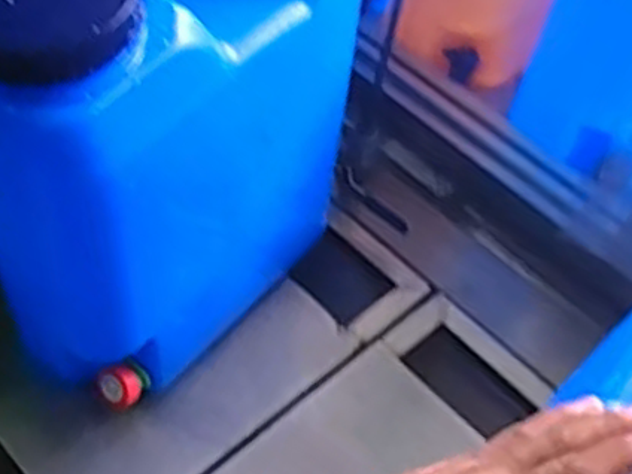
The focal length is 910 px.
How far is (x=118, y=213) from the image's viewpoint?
0.611 metres

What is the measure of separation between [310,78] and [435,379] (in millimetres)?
359

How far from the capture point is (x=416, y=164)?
1110 millimetres

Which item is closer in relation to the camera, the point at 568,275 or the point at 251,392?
the point at 251,392

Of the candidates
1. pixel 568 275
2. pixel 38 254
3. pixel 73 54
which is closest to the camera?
pixel 73 54

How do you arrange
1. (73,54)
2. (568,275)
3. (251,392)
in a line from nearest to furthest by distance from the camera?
(73,54), (251,392), (568,275)

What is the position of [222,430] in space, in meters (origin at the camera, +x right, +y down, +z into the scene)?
(-0.090, 0.187, 0.870)

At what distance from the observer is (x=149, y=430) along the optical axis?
2.840 feet

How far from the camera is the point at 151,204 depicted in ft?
2.036

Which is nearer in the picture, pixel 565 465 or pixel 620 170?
pixel 565 465

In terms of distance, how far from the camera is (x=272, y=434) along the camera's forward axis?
87.5 centimetres

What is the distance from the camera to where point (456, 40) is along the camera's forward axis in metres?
1.132

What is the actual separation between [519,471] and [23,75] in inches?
13.75

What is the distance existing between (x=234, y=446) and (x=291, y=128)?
12.50 inches

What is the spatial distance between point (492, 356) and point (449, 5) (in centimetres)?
41.8

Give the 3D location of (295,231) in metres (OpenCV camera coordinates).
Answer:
(-0.021, -0.005, 0.912)

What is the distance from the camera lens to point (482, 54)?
3.699 feet

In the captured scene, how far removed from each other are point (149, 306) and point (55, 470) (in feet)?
0.824

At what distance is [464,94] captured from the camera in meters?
1.130

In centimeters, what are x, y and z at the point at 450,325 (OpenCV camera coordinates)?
(13.8, 9.3, 96.9)

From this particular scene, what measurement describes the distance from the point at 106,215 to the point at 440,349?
45.6 cm

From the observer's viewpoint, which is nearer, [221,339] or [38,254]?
[38,254]

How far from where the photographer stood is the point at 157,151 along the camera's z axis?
1.971 ft
